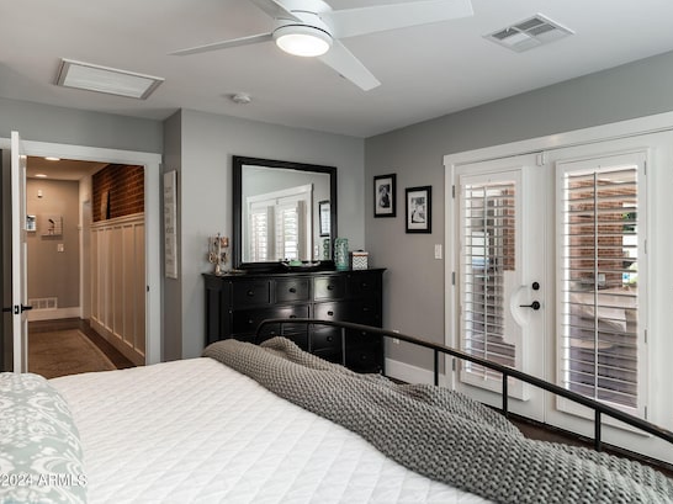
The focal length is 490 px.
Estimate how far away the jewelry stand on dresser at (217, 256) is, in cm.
406.2
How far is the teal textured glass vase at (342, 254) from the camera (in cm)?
475.8
